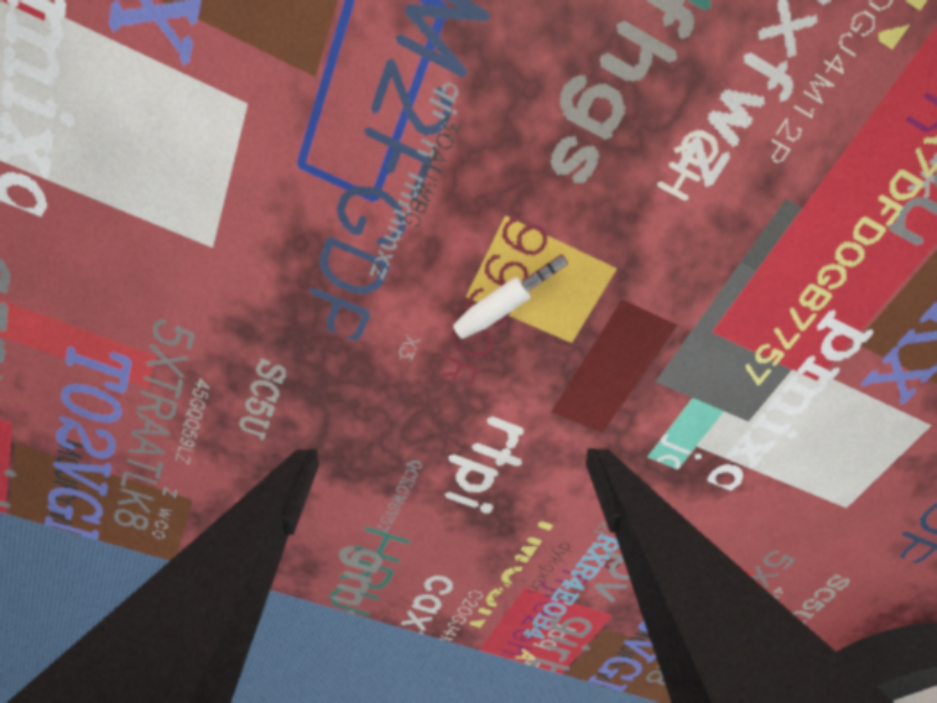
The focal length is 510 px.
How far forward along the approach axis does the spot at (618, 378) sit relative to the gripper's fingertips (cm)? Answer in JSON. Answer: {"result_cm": 4.1}
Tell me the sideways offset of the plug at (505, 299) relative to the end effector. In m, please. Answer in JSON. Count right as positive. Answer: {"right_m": 0.015}
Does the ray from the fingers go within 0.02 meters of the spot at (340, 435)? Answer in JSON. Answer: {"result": false}
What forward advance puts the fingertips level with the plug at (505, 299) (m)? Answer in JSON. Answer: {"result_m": 0.035}
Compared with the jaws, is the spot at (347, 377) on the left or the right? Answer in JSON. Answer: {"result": "left"}
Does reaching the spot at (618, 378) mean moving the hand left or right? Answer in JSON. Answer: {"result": "right"}
